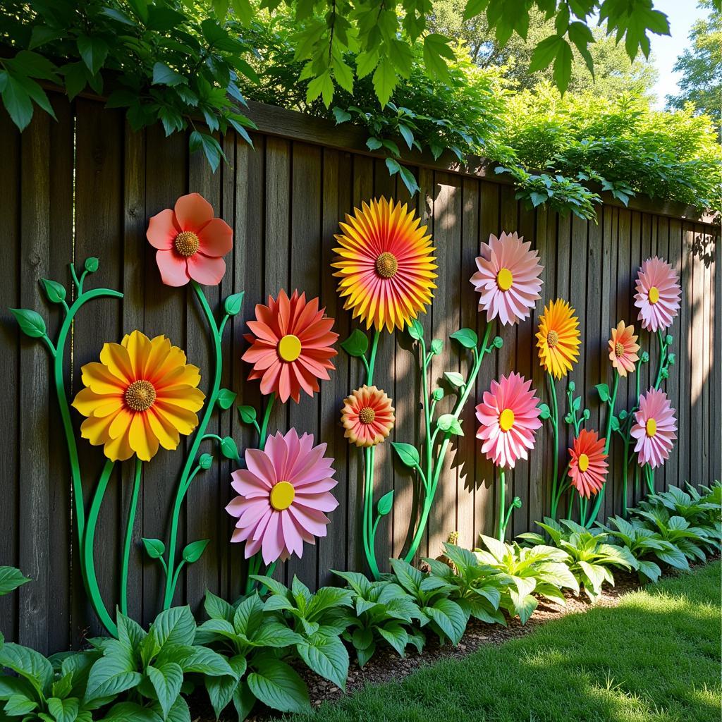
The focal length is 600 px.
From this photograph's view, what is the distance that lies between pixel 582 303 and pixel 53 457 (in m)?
3.25

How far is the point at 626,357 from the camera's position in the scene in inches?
164

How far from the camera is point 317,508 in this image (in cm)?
268

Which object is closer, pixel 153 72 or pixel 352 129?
pixel 153 72

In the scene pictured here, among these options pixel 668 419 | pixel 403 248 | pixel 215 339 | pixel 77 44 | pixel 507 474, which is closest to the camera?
pixel 77 44

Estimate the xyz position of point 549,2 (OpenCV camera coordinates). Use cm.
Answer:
(53, -101, 167)

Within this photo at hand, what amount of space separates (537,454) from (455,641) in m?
1.48

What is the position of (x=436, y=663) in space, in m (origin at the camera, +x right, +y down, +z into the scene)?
(0.32, 1.29, 2.54)

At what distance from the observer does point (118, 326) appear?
228cm

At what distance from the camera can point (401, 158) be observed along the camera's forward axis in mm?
3018

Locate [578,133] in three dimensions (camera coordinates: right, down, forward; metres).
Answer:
(1.48, -1.55, 4.06)

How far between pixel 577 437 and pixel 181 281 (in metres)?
2.73

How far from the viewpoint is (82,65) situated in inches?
77.3

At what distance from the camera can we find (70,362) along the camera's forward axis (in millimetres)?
2174

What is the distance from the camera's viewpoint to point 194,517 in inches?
97.0

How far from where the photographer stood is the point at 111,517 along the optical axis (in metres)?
2.26

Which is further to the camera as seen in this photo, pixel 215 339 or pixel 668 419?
pixel 668 419

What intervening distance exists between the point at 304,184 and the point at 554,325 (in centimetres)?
184

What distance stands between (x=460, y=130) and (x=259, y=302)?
134cm

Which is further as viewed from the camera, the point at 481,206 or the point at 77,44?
the point at 481,206

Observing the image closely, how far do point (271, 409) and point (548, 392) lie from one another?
76.5 inches

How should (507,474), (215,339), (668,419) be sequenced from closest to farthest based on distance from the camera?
1. (215,339)
2. (507,474)
3. (668,419)

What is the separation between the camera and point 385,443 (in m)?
3.04
